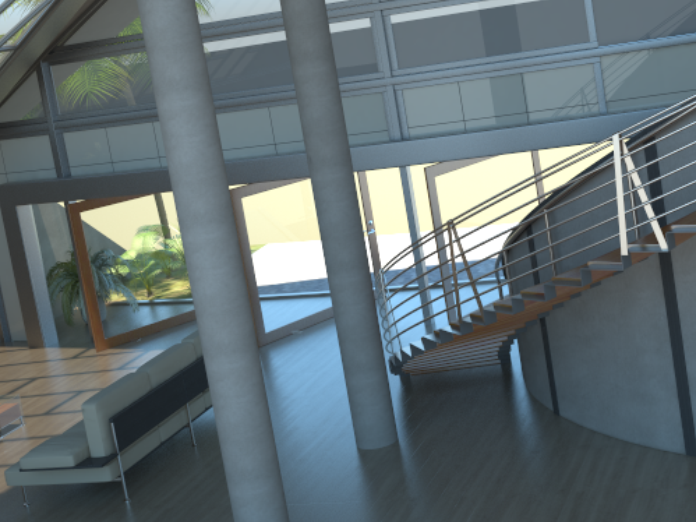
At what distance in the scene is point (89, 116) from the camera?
1646 centimetres

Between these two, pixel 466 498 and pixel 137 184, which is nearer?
pixel 466 498

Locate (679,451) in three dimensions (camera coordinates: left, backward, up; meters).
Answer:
(-2.62, -9.72, -1.51)

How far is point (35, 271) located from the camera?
1742 centimetres

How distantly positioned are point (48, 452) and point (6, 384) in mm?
5198

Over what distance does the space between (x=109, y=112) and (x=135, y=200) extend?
131cm

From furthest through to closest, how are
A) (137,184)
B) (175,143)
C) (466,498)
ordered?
(137,184)
(466,498)
(175,143)

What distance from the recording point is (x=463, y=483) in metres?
10.0

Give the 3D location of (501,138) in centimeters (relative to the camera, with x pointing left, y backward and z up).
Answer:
(-174, -1393, 138)

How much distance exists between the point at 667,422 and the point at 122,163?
8.97 m

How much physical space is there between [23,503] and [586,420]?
5043 mm

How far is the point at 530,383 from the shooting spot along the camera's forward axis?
11.8 metres

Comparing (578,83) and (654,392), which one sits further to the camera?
(578,83)

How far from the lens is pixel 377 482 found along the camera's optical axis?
10.4 metres

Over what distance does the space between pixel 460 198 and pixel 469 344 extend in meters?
3.76

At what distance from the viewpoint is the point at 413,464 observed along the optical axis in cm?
1064

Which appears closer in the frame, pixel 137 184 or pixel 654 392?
pixel 654 392

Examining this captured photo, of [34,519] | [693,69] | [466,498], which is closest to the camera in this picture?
[466,498]

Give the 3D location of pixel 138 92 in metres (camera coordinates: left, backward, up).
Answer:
(2.65, -16.00, 2.15)

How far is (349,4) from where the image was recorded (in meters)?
14.5

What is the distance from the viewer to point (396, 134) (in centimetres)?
1459

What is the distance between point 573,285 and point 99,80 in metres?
9.51

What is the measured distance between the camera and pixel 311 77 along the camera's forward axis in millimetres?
10544
